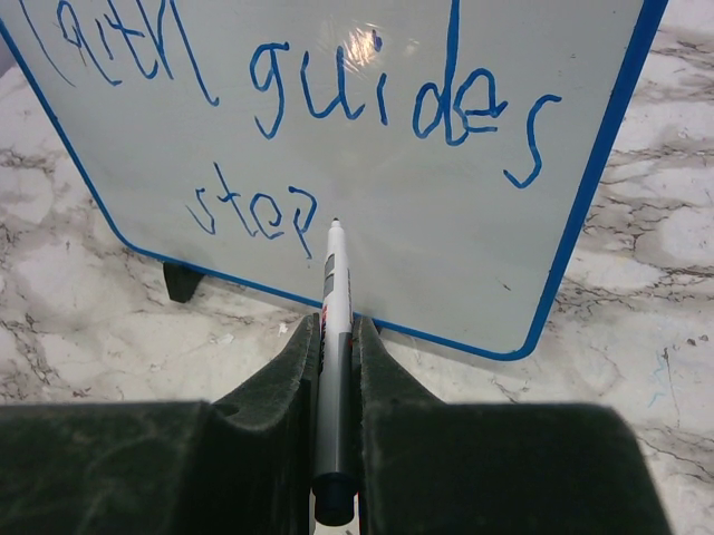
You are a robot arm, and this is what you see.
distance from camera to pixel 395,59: 0.157 metres.
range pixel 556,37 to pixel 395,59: 0.053 metres.
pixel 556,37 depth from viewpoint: 0.134 metres.
